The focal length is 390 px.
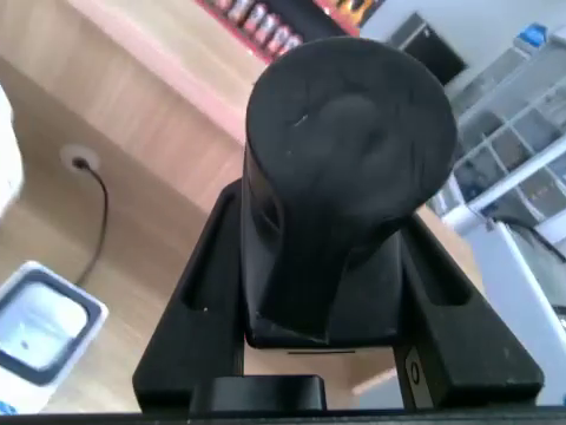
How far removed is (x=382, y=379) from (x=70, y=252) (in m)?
0.504

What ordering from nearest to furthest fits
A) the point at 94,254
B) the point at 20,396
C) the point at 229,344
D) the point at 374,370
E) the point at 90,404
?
the point at 229,344 → the point at 20,396 → the point at 90,404 → the point at 94,254 → the point at 374,370

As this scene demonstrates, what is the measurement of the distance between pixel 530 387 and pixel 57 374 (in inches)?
14.67

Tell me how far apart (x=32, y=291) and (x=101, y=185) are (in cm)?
24.5

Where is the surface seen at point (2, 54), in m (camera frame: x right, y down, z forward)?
(-0.444, -0.250, 0.594)

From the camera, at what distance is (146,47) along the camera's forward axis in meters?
0.403

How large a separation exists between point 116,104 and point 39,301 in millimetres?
350

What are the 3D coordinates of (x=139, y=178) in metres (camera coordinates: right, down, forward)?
(-0.236, -0.056, 0.629)

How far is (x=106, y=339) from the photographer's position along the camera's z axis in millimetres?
440

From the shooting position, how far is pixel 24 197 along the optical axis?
1.567 ft

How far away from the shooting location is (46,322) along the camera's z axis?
35.1 centimetres

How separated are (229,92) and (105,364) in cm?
33.6

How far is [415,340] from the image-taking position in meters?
0.081

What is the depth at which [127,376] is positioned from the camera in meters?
0.433

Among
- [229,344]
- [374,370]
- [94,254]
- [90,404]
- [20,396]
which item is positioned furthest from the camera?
[374,370]

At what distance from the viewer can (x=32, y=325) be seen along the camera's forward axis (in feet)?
1.124

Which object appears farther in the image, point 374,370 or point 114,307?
point 374,370

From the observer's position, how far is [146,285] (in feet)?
1.707

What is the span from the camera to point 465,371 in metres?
0.068

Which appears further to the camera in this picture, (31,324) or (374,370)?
(374,370)

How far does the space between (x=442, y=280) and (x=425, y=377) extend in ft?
0.073

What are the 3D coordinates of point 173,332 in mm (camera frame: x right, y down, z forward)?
(-21, 24, 75)

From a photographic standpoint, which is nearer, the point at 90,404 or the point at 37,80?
the point at 90,404
